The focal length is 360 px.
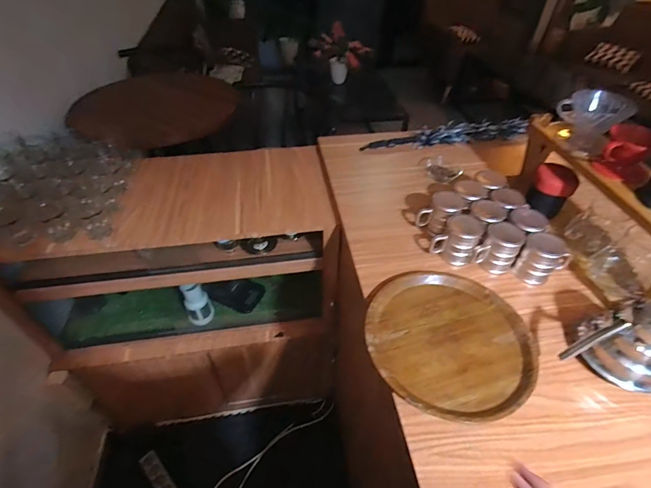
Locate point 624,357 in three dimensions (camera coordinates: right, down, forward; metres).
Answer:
(0.495, 0.189, 0.605)

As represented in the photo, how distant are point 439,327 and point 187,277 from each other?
29.92 inches

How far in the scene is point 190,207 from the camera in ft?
3.151

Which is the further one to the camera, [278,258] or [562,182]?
[278,258]

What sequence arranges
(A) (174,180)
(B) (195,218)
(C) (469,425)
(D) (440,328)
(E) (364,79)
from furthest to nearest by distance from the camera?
1. (E) (364,79)
2. (A) (174,180)
3. (B) (195,218)
4. (D) (440,328)
5. (C) (469,425)

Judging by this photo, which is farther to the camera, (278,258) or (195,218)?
(278,258)

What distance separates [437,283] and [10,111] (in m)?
1.090

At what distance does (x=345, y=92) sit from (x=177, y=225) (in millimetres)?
1936

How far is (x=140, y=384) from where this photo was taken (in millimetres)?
1349

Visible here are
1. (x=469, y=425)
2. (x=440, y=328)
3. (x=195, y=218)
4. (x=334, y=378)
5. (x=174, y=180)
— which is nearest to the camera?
(x=469, y=425)

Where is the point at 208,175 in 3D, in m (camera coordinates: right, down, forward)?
(-0.341, -0.200, 1.061)

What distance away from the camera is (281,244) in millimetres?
1080

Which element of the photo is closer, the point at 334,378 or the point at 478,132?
the point at 478,132

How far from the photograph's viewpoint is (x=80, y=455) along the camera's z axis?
1288mm

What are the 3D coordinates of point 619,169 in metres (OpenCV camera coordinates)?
(0.572, -0.145, 0.710)

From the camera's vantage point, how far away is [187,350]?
3.754 ft

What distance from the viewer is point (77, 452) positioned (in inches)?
50.47

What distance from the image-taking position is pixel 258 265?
3.602ft

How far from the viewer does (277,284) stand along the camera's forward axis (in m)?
1.322

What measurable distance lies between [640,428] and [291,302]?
0.971 meters

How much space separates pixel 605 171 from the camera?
2.384 ft

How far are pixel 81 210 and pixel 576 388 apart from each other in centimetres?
108.2

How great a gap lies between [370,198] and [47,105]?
963 millimetres
